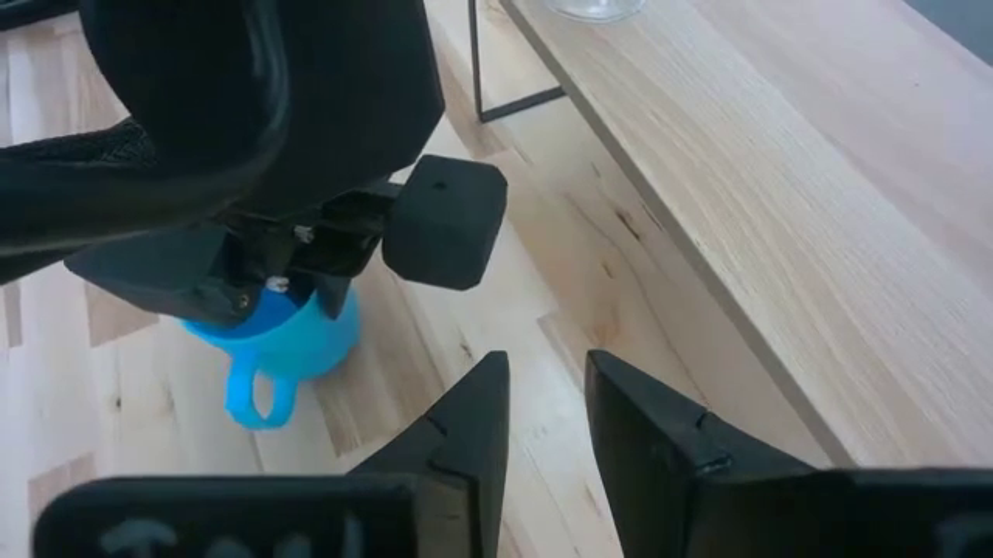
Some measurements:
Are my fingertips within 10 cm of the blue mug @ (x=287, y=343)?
No.
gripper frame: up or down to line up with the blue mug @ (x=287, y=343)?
To aim directly at the blue mug @ (x=287, y=343), the end effector must shift, in its own frame, down.
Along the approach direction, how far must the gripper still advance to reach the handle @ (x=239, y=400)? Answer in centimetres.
Estimated 12 cm.
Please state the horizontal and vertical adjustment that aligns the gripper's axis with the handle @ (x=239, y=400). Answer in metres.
To line the gripper up with the handle @ (x=239, y=400) in its own frame, it should move 0.14 m to the left and 0.09 m down.
